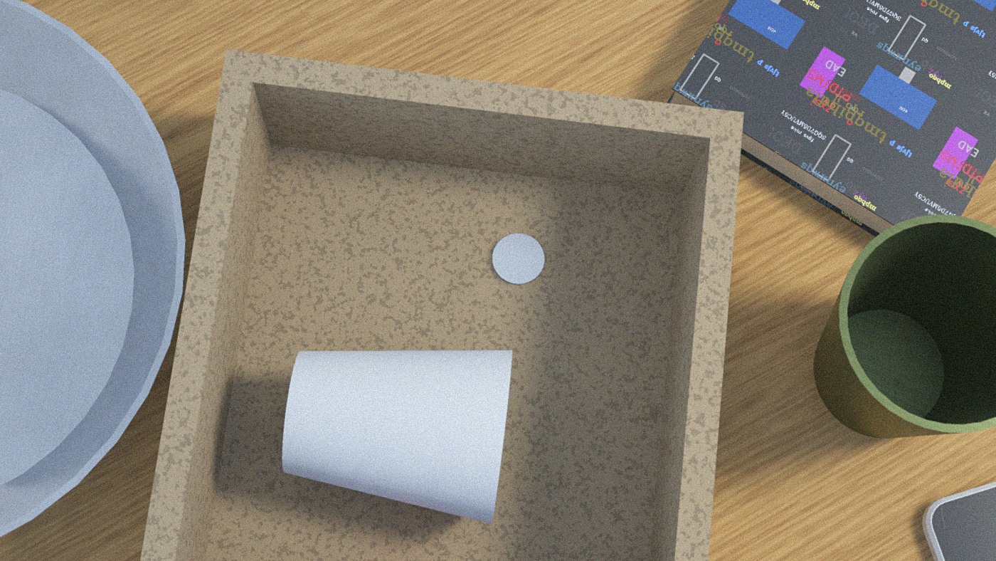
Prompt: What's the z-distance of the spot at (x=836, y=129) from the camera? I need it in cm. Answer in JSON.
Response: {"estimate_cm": 67.1}

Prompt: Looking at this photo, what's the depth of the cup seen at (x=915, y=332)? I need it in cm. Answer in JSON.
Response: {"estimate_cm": 67.0}

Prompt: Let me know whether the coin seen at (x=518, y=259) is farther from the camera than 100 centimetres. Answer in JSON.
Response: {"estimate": false}

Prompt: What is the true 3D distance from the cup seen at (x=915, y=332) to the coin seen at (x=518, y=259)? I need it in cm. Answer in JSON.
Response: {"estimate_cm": 16.9}

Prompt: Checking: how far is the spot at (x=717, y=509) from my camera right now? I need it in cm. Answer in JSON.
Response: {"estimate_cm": 65.2}

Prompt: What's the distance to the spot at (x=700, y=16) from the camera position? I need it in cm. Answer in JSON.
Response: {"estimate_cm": 70.6}

